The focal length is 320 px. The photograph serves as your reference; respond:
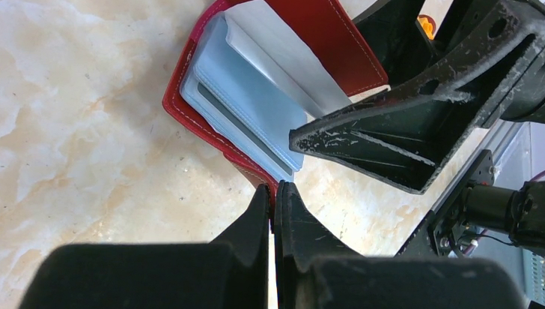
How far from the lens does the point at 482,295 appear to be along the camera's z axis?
0.104 ft

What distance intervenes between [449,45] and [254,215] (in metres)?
0.155

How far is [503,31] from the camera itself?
120 millimetres

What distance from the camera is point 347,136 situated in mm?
176

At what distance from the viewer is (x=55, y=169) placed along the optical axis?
0.166 m

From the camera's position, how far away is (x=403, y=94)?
0.494ft

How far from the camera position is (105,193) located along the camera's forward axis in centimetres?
18.2

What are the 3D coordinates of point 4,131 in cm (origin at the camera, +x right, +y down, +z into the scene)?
(-12.5, -1.1, 15.2)

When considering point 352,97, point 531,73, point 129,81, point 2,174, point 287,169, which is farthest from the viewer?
point 352,97

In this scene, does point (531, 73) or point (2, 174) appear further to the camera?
point (2, 174)

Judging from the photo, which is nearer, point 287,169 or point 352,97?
point 287,169

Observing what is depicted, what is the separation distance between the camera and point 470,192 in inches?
17.83

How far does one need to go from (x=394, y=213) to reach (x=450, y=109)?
0.245 metres

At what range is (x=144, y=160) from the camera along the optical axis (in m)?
0.193

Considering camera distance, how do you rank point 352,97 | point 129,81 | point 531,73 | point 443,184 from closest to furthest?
point 531,73
point 129,81
point 352,97
point 443,184

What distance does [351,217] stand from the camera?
1.064ft

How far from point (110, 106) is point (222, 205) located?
0.319 feet

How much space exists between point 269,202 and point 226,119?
0.210 ft

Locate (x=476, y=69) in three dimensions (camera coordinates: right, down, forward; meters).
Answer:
(0.082, -0.034, 0.127)

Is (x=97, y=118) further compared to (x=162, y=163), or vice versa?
(x=162, y=163)

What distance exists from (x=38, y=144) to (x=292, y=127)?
137 mm

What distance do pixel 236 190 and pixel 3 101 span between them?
0.140 metres

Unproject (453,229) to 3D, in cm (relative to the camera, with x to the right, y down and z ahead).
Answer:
(24.9, 10.3, 43.9)
